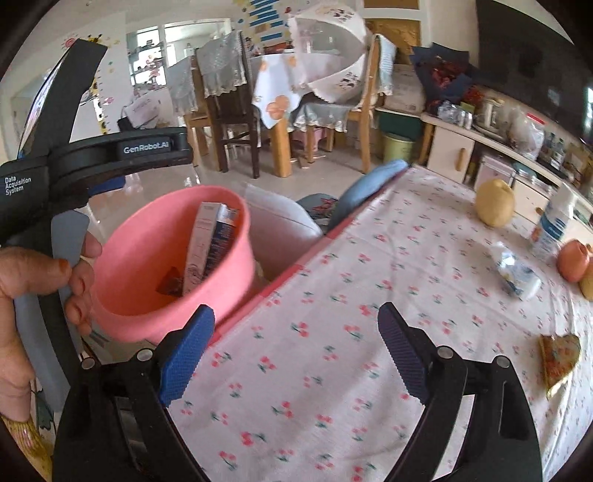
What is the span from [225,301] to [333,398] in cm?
12.9

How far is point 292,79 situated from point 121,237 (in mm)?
1134

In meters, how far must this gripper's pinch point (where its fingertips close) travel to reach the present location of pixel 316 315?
0.081

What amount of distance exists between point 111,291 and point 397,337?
11.91 inches

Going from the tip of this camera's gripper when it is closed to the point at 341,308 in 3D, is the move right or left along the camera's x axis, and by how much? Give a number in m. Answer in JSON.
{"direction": "right", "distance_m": 0.039}

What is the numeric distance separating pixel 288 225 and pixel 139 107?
121.98 inches

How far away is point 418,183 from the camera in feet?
1.249

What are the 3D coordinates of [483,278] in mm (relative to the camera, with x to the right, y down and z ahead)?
(230, 41, 213)

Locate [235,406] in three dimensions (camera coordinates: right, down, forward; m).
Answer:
(-0.050, 0.128, 0.142)

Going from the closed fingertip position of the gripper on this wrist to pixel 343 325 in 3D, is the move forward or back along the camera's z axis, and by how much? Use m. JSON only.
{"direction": "forward", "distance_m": 0.065}

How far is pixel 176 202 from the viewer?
0.965ft

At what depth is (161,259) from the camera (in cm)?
31.2

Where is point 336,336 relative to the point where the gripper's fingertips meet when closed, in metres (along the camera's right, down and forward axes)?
(0.032, 0.043, 0.057)

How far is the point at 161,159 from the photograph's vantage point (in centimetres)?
9.8

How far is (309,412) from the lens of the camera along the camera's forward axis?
0.455 ft

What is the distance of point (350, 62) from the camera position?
964 mm

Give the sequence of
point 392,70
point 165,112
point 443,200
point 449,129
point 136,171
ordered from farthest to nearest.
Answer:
1. point 165,112
2. point 392,70
3. point 449,129
4. point 443,200
5. point 136,171

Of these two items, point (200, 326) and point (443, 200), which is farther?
point (443, 200)

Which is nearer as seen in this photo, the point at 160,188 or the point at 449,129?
the point at 449,129

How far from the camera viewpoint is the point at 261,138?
1312 mm

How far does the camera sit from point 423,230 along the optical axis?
283 millimetres

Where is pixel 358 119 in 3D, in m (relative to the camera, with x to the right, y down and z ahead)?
(0.349, -0.733, 1.157)

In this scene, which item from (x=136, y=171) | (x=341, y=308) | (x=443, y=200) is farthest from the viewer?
(x=443, y=200)

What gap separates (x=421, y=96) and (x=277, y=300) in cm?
148.8

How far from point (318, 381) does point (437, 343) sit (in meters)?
0.114

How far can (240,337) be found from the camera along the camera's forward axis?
0.621 ft

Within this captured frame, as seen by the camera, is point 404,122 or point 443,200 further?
point 404,122
